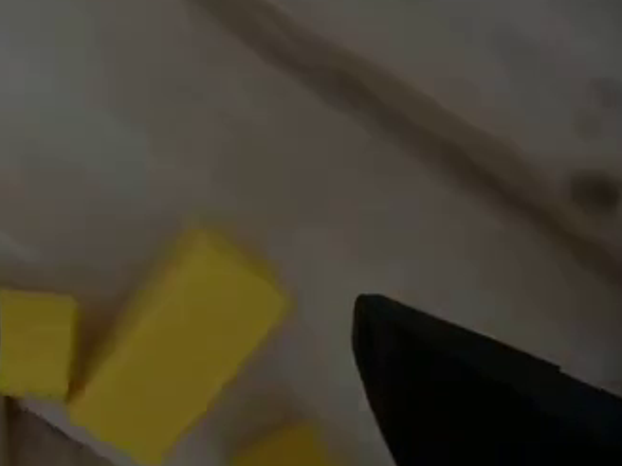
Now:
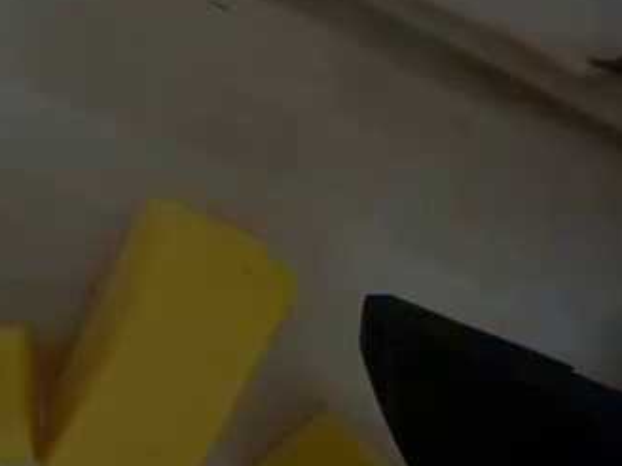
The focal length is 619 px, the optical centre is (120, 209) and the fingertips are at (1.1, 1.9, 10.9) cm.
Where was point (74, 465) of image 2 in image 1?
[96, 404]
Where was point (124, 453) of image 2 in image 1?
[134, 403]
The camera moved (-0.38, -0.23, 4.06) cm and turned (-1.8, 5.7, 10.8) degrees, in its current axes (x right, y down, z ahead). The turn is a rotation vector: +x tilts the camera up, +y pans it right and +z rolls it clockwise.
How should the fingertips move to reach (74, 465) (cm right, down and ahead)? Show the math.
Same point in image 1: (96, 404)
Lens distortion: small
Without the rotation = (96, 404) rotated by (1.8, -5.7, -10.8) degrees = (70, 391)
Shift in y = 391 - 465 = -74 px
Pixels from centre = 391 - 209 = 182 px
Depth = (focal length × move down - pixels from centre × move ahead) / shift = (619 × (-0.23) - 182 × 4.06) / (-74) = (-142.37 - 738.92) / (-74) = -881.29 / (-74) = 11.9 cm
Right of the camera = (x - centre x) × depth / focal length = (74 - 120) × 11.9 / 619 = -0.9 cm
Down from the camera = (y - centre y) × depth / focal length = (465 - 209) × 11.9 / 619 = 4.9 cm
From the fingertips = (right, down, depth) - fingertips = (-0.9, 4.9, 11.9) - (1.1, 1.9, 10.9) = (-2.0, 3.0, 1.0) cm
Between the fingers? no
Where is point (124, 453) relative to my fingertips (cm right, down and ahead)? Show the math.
Same point in image 1: (134, 403)
Lens distortion: small
Without the rotation = (134, 403) rotated by (1.8, -5.7, -10.8) degrees = (107, 382)
Shift in y = 382 - 453 = -71 px
Pixels from centre = 382 - 209 = 173 px
Depth = (focal length × move down - pixels from centre × move ahead) / shift = (619 × (-0.23) - 173 × 4.06) / (-71) = (-142.37 - 702.38) / (-71) = -844.75 / (-71) = 11.9 cm
Right of the camera = (x - centre x) × depth / focal length = (124 - 120) × 11.9 / 619 = 0.1 cm
Down from the camera = (y - centre y) × depth / focal length = (453 - 209) × 11.9 / 619 = 4.7 cm
From the fingertips = (right, down, depth) - fingertips = (0.1, 4.7, 11.9) - (1.1, 1.9, 10.9) = (-1.0, 2.8, 1.0) cm
Between the fingers? no
